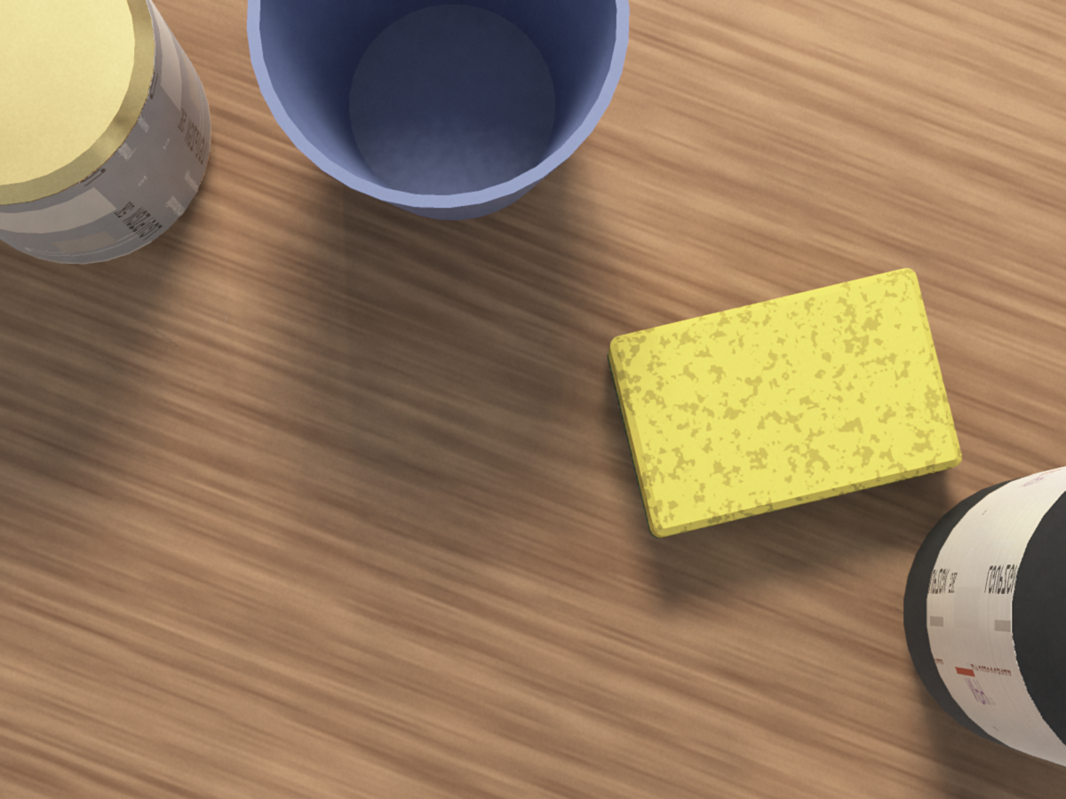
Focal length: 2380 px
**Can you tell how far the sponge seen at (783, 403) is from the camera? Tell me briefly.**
The sponge seen at (783, 403) sits about 63.8cm away.

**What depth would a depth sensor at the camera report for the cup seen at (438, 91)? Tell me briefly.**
67.0cm or so.

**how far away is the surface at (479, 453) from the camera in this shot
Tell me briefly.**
I'd estimate 66.6cm.

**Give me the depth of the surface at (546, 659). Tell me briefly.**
The depth is 66.1cm.

